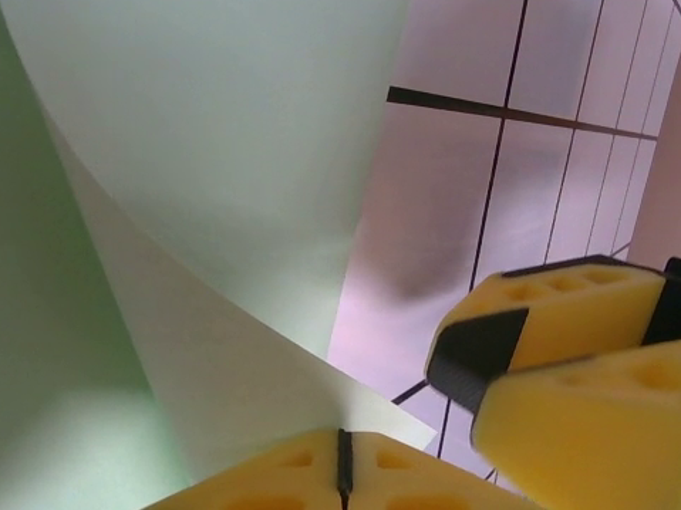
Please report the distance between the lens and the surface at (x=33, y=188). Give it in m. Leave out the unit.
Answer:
0.078
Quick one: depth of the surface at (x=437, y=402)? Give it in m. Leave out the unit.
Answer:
0.225
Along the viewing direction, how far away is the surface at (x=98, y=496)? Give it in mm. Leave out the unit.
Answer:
101
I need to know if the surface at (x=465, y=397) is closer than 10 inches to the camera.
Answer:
yes
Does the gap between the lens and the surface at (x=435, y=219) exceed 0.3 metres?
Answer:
no
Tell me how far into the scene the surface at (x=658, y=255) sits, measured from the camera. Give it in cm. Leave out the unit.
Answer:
58.1
